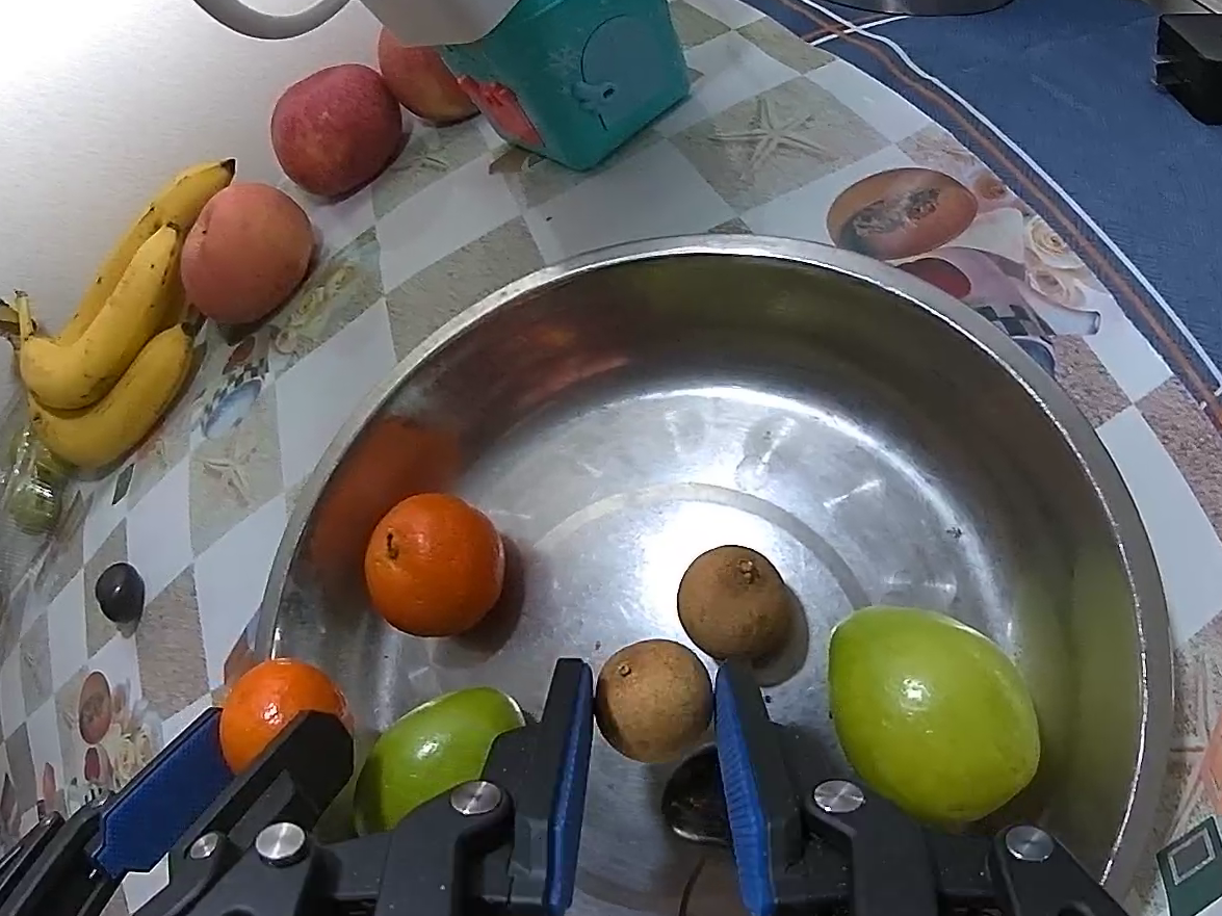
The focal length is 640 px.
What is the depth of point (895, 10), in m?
0.220
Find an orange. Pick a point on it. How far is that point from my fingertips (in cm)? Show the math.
Where the fingertips would meet: pixel (650, 690), depth ≈ 12.9 cm
Orange: pixel (432, 552), depth ≈ 15.8 cm
Forward = object depth − fingertip depth = 15.8 − 12.9 = 2.9 cm
Right of the fingertips ≈ -5.6 cm
Down from the fingertips ≈ -2.7 cm
Total distance = √(forward² + right² + down²) = √(2.9² + (-5.6)² + (-2.7)²) = 6.9 cm
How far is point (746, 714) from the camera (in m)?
0.103
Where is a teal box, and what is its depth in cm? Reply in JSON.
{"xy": [582, 64], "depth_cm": 18.8}
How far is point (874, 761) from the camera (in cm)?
11.6
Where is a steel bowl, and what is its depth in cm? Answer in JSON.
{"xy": [640, 407], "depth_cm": 18.6}
